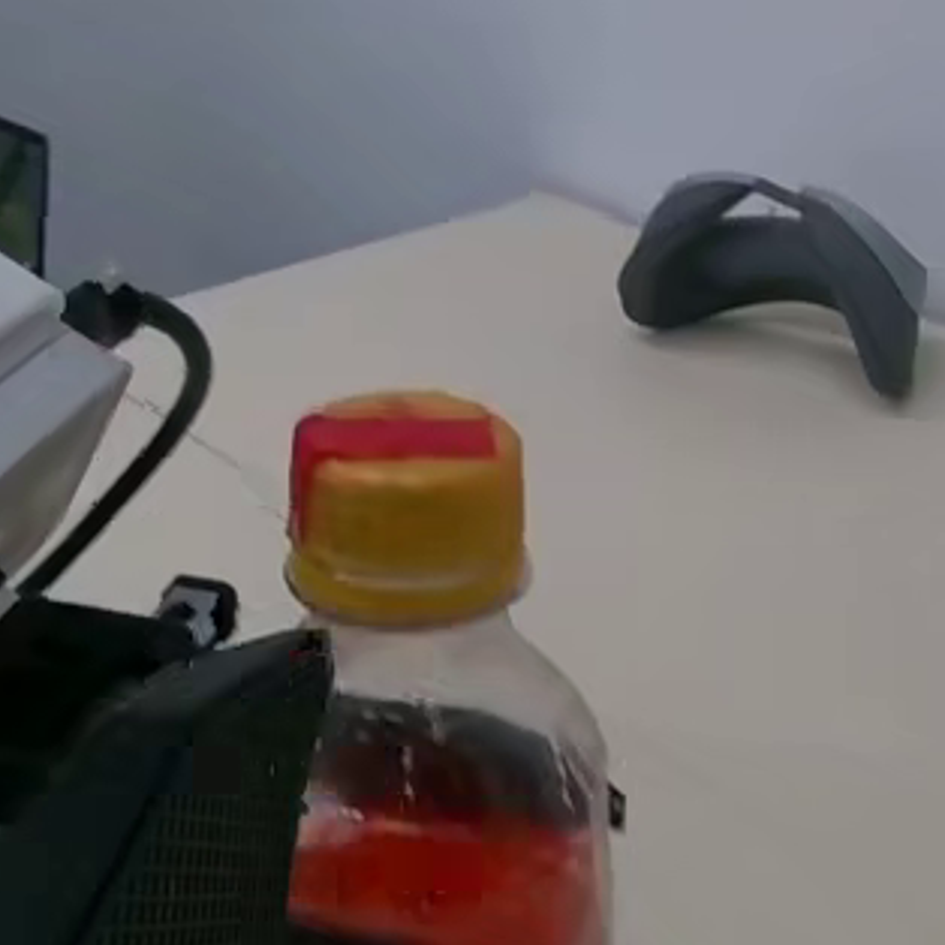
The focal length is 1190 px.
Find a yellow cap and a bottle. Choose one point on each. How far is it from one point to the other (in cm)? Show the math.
Yellow cap: pixel (407, 480), depth ≈ 13.7 cm
Bottle: pixel (495, 777), depth ≈ 15.6 cm
Offset in the image plane ≈ 3.9 cm
Depth offset = 15.6 − 13.7 = 1.9 cm
Total distance = √(offset in the image plane² + depth offset²) = √(3.9² + 1.9²) = 4.3 cm
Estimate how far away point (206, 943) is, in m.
0.074
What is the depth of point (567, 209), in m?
0.812
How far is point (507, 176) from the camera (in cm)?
84.7
